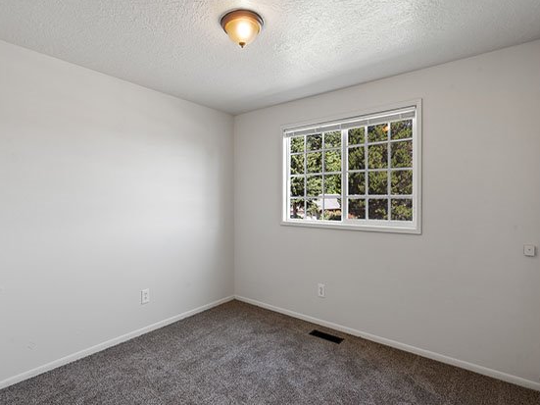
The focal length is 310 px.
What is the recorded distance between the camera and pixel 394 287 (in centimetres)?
281

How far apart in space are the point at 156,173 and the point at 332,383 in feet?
8.08

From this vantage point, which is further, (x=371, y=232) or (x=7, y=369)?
(x=371, y=232)

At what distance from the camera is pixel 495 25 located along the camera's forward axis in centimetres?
202

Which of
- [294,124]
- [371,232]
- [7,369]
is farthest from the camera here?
[294,124]

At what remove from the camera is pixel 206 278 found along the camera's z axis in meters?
3.67

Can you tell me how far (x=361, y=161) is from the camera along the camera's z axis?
10.3 ft

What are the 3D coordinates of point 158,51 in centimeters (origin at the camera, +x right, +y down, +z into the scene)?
(-85, -114, 229)

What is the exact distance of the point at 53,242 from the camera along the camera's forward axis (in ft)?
7.70

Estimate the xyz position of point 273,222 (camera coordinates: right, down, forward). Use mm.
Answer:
(41, 233, 3660)

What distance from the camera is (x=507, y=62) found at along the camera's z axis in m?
2.31

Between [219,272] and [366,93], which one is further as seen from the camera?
[219,272]

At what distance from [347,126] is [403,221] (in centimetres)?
107

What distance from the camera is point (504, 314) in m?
2.33

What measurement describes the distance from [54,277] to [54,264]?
10cm

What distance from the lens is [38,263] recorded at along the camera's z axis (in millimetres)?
2270

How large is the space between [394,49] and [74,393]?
3.33m

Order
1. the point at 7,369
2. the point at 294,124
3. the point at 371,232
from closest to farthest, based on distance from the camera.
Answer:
the point at 7,369 < the point at 371,232 < the point at 294,124

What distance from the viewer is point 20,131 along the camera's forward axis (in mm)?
2169

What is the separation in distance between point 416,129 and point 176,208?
248 centimetres

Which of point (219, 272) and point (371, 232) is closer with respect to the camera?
point (371, 232)

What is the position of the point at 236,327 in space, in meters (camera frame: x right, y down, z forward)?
(-0.35, 1.29, 3.17)

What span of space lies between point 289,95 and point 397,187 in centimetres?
146
